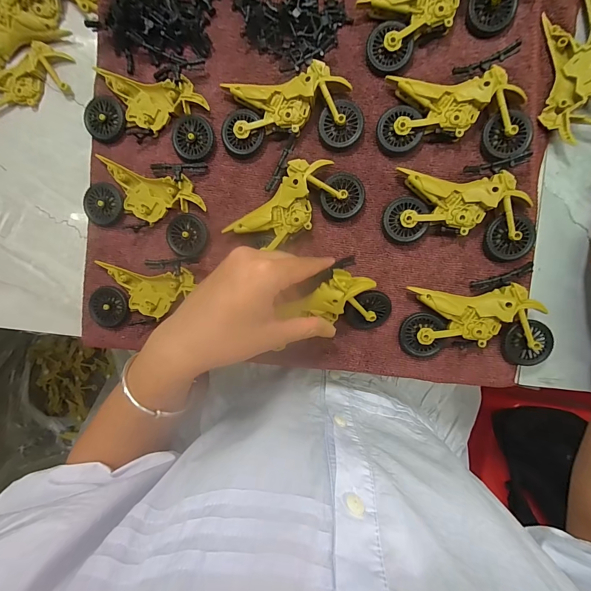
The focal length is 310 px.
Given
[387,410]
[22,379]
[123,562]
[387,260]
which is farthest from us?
[22,379]

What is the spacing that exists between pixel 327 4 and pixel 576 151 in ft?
0.788

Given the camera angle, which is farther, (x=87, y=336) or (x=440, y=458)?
(x=87, y=336)

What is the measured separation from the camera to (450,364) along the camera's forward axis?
0.888ft

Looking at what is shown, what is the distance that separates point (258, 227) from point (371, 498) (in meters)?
0.209

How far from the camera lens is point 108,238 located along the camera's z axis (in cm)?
29.1

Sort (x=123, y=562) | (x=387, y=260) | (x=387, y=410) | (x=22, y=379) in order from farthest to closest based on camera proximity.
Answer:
(x=22, y=379)
(x=387, y=410)
(x=387, y=260)
(x=123, y=562)

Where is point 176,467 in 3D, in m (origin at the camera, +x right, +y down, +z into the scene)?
(-0.084, 0.121, 0.219)

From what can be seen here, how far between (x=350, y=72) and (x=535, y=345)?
0.271m

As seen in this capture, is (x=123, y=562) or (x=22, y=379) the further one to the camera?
(x=22, y=379)

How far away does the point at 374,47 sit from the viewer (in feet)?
0.838

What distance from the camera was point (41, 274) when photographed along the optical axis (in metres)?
0.304

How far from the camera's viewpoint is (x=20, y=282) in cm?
30.5

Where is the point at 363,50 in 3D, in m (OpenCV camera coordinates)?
(0.057, -0.205, 0.262)

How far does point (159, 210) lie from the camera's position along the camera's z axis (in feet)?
0.917

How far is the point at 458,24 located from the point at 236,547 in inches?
15.61

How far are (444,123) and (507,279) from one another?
0.135 metres

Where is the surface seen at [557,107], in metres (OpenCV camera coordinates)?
(0.210, -0.150, 0.251)

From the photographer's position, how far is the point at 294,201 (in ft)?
0.854

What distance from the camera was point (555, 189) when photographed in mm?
265

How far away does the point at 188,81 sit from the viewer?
26.7 cm

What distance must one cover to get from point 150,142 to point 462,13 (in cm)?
28.1
